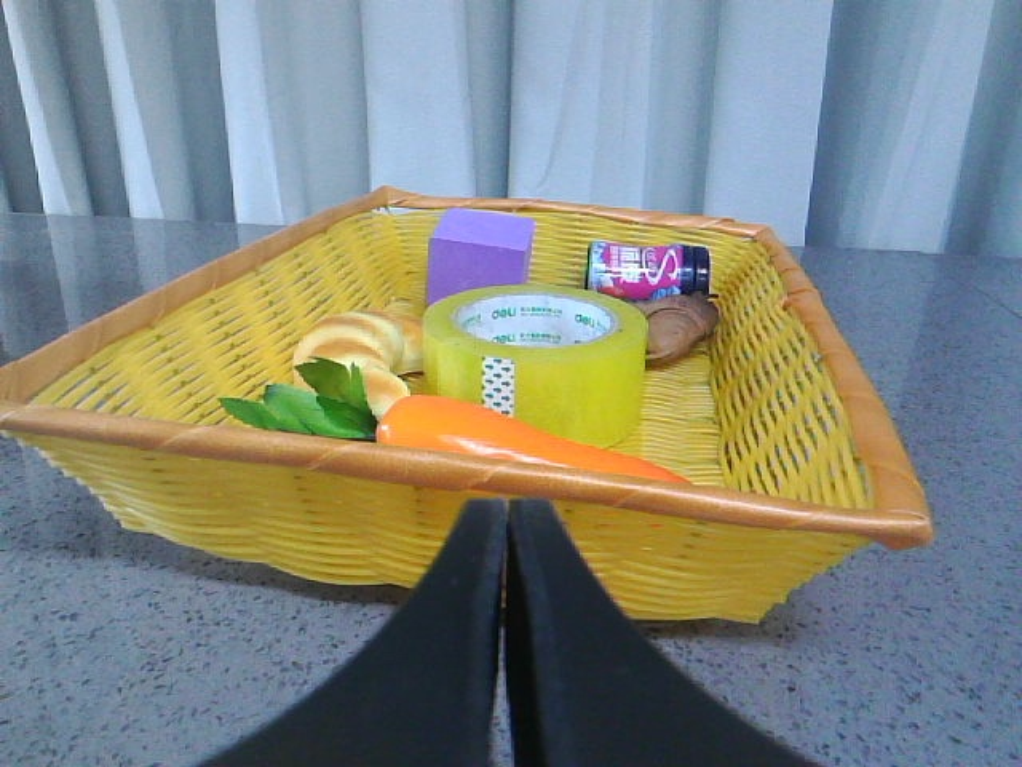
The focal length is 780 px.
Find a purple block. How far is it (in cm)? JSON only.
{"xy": [481, 254], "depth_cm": 47.2}
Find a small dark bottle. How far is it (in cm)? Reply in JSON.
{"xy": [647, 269], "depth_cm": 50.7}
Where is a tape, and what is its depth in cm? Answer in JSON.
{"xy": [538, 361], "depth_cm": 33.3}
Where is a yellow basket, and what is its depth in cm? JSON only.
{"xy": [194, 449], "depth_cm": 22.7}
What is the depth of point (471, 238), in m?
0.476
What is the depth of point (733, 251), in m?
0.546
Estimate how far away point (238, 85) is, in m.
0.718
